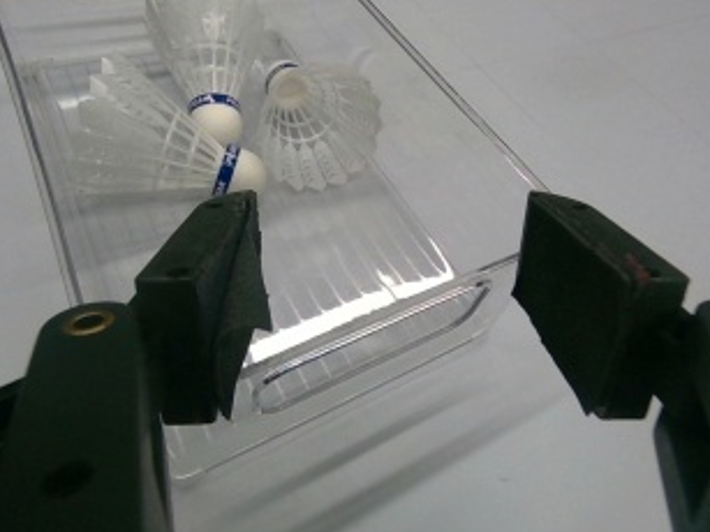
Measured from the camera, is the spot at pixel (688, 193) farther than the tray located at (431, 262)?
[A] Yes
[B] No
A
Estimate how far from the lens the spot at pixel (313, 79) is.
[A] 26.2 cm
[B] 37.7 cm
A
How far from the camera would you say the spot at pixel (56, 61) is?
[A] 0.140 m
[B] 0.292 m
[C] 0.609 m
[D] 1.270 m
B
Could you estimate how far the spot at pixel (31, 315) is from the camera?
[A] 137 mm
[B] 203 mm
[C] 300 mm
B
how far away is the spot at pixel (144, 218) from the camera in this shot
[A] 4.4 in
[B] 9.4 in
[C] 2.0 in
B
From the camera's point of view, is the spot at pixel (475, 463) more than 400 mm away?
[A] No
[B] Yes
A
